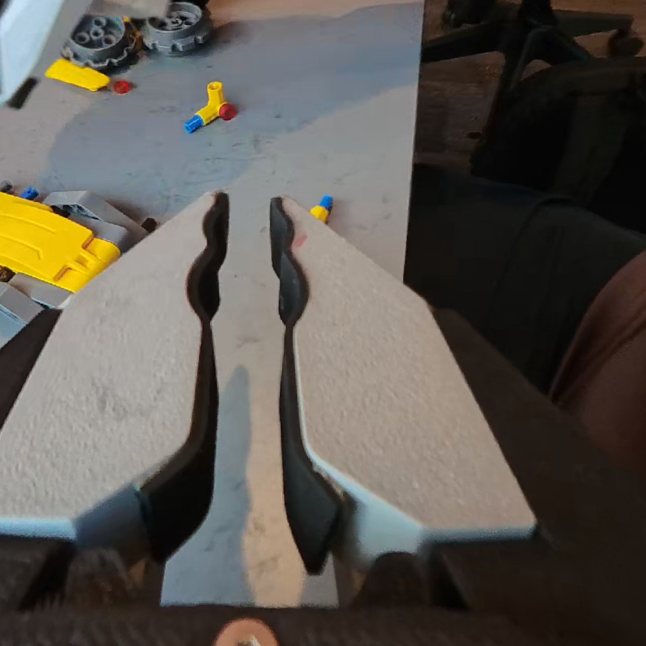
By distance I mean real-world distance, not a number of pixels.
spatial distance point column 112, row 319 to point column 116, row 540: 0.035 metres
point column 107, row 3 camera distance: 0.185 metres
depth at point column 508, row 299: 0.317 metres
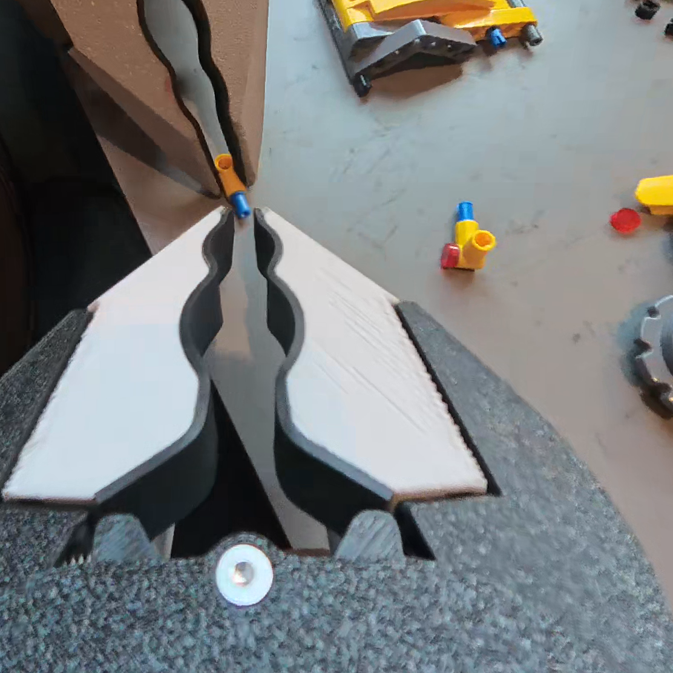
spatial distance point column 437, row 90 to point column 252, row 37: 0.086 metres
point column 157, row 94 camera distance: 0.131 metres
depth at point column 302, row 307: 0.097 metres
